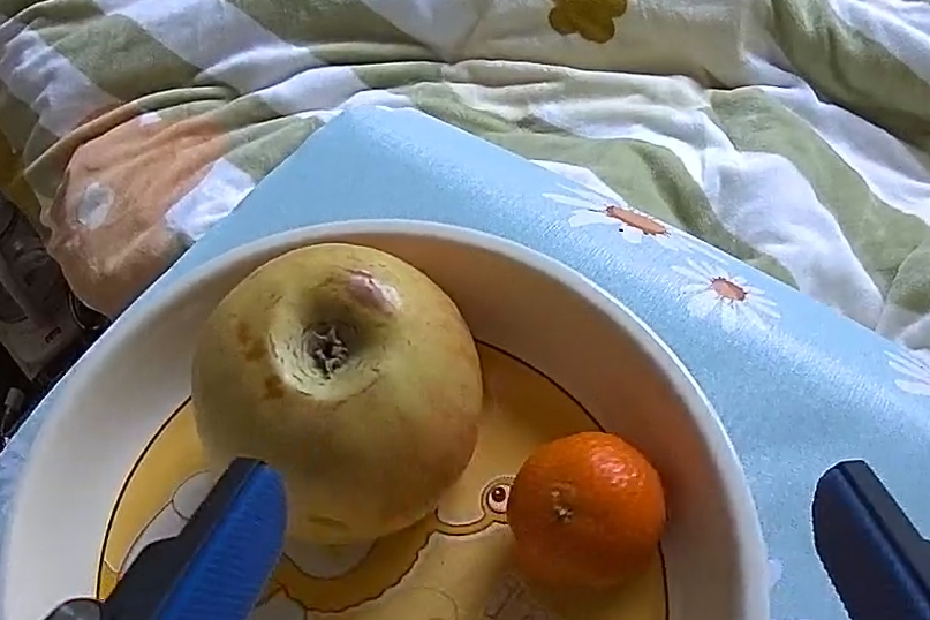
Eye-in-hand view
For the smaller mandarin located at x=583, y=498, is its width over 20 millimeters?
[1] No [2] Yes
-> [2]
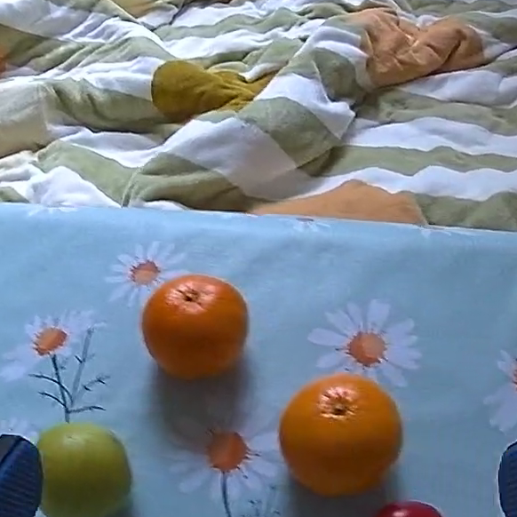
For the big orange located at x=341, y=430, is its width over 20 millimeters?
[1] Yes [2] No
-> [1]
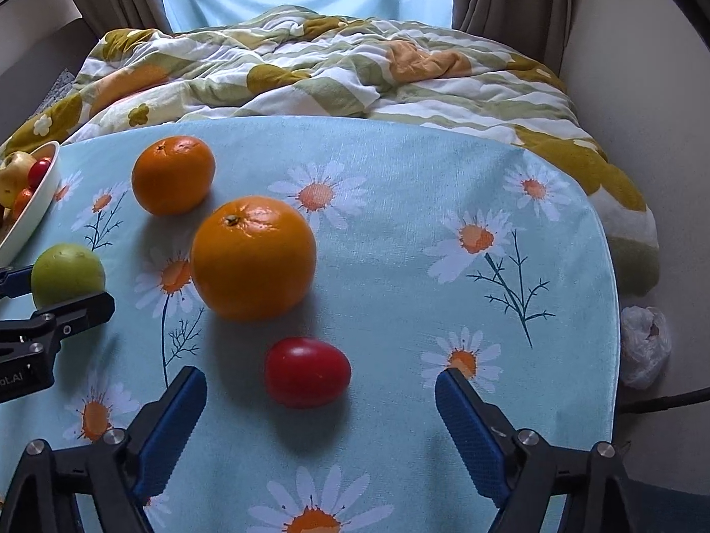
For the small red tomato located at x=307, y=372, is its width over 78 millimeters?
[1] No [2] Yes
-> [1]
